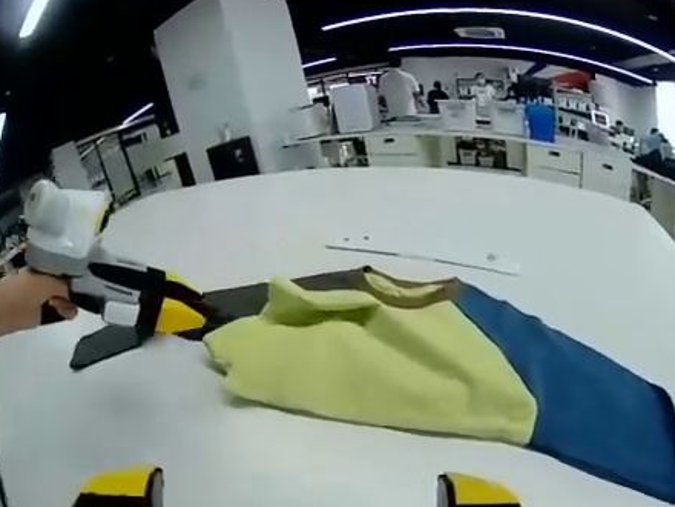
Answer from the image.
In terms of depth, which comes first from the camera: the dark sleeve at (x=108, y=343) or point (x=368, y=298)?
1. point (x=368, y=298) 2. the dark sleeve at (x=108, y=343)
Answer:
1.
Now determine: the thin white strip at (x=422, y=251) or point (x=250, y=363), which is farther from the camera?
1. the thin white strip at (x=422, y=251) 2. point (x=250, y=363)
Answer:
1.
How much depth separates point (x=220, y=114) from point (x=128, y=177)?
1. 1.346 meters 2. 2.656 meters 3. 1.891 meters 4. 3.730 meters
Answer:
2.
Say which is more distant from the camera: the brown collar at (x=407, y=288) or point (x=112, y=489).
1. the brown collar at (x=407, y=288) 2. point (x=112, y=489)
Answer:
1.
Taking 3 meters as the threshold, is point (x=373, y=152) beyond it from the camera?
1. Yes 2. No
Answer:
2.
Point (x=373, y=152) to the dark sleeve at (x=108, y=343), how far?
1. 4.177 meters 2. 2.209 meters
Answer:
2.
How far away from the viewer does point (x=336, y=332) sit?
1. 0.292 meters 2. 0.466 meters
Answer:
1.
